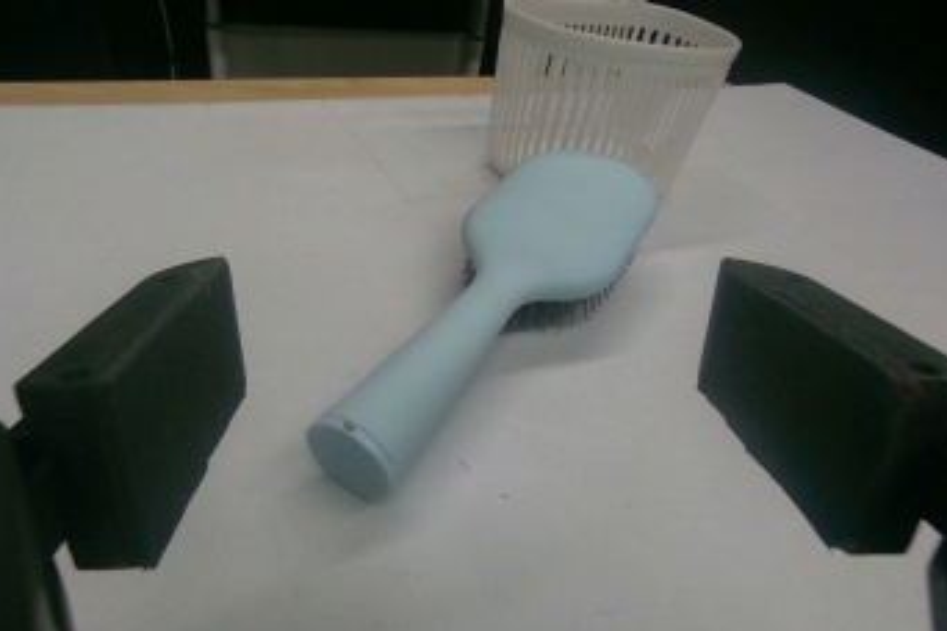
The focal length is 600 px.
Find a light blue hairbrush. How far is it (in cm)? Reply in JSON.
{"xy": [555, 228], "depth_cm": 25.6}
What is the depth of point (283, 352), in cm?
22.9
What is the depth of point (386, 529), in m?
0.178
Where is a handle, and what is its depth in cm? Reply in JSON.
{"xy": [372, 433], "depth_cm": 16.8}
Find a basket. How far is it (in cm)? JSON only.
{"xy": [613, 67], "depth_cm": 30.1}
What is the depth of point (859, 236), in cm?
39.5
